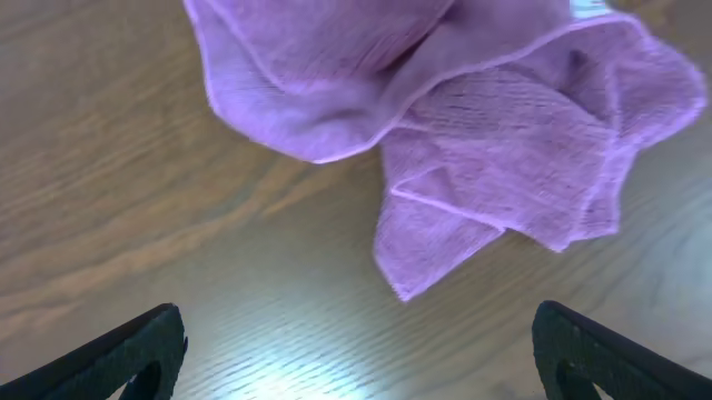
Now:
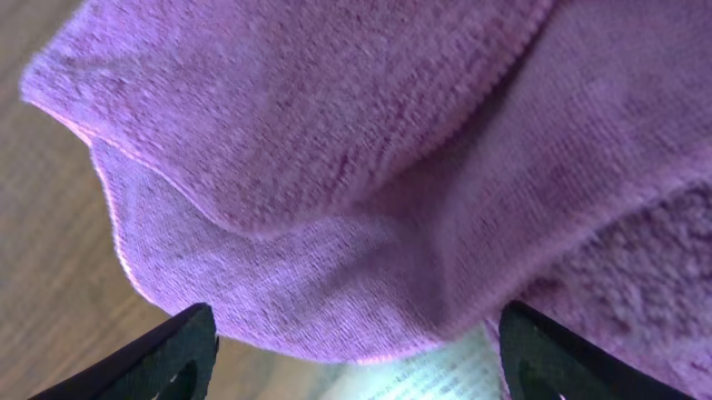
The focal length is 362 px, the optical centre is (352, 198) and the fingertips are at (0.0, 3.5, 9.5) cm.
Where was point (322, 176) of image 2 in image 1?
[331, 65]
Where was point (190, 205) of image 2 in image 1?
[257, 66]
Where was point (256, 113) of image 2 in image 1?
[304, 33]
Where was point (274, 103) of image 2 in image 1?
[314, 31]
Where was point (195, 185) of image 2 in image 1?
[263, 56]
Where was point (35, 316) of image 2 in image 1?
[117, 113]
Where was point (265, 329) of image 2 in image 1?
[277, 137]
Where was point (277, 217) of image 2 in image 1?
[303, 81]
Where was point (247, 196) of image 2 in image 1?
[290, 68]
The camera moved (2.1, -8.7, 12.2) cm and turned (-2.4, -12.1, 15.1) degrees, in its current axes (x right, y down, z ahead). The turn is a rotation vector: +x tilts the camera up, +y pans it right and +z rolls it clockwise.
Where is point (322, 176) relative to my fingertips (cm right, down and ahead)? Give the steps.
Match in image 1: (331, 65)
Lens distortion: small
With the camera's turn undone = (331, 65) rotated by (2.4, 12.1, -15.1) degrees = (371, 48)
Parallax in y = 48 − 176 = -128 px
Pixels from centre = 48 − 198 = -150 px
Depth = (focal length × move down − pixels from centre × move ahead) / parallax = (362 × (-8.7) − (-150) × 12.2) / (-128) = (-3149.4 − (-1830)) / (-128) = -1319.4 / (-128) = 10.3 cm
Right of the camera = (x − centre x) × depth / focal length = (322 − 352) × 10.3 / 362 = -0.9 cm
Down from the camera = (y − centre y) × depth / focal length = (176 − 198) × 10.3 / 362 = -0.6 cm
Offset = (right, down, depth) − fingertips = (-0.9, -0.6, 10.3) − (0.0, 3.5, 9.5) = (-0.9, -4.1, 0.8) cm
Between the fingers? no
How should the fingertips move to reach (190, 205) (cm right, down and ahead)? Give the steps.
Match in image 1: (257, 66)
Lens distortion: small
With the camera's turn undone = (257, 66) rotated by (2.4, 12.1, -15.1) degrees = (302, 73)
Parallax in y = 73 − 205 = -132 px
Pixels from centre = 73 − 198 = -125 px
Depth = (focal length × move down − pixels from centre × move ahead) / parallax = (362 × (-8.7) − (-125) × 12.2) / (-132) = (-3149.4 − (-1525)) / (-132) = -1624.4 / (-132) = 12.3 cm
Right of the camera = (x − centre x) × depth / focal length = (190 − 352) × 12.3 / 362 = -5.5 cm
Down from the camera = (y − centre y) × depth / focal length = (205 − 198) × 12.3 / 362 = 0.2 cm
Offset = (right, down, depth) − fingertips = (-5.5, 0.2, 12.3) − (0.0, 3.5, 9.5) = (-5.5, -3.3, 2.8) cm
Between the fingers? no
